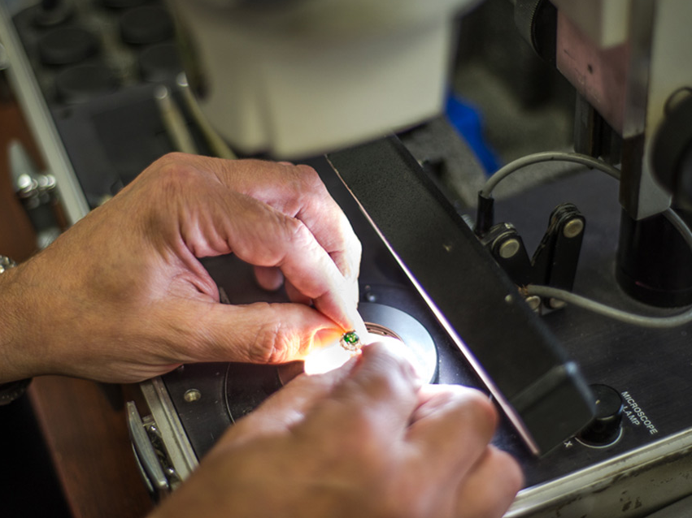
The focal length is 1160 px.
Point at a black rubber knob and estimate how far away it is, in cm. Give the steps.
Pixel: (604, 417)
Opposite edges: (598, 446), (611, 387)
Size in pixels = sqrt((611 - 598)^2 + (446 - 387)^2) = 60 px
Real size ≈ 2.4 cm
Depth = focal length * real size / size in pixels = 1160 * 2.4 / 60 = 46.4 cm
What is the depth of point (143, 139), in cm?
67.3
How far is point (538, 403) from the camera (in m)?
0.424
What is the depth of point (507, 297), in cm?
44.7
